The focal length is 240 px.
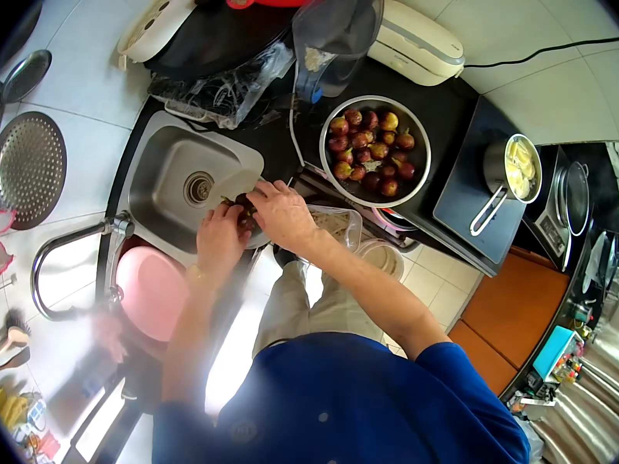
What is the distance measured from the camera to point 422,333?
296 millimetres

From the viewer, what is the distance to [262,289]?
127.5 centimetres

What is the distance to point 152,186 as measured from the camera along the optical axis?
61.2 centimetres

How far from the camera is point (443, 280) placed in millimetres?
1478

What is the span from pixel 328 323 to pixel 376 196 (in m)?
0.33

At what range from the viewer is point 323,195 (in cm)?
124.0

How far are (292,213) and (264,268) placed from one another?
3.333 feet

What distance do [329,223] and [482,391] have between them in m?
1.14

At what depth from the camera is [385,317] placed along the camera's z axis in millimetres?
351

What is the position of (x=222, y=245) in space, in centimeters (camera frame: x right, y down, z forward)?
(-14.6, 2.2, 38.2)

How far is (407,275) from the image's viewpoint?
1431 millimetres

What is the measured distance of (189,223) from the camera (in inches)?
25.81

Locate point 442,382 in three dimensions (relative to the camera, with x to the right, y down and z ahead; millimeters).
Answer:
(150, 172, 200)

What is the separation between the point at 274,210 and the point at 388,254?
1.17 m

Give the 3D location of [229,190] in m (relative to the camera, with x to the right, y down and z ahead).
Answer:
(-0.177, -0.091, 0.499)

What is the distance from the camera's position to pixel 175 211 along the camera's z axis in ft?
2.19

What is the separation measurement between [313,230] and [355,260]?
84 mm

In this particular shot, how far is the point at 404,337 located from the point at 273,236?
27.0 cm
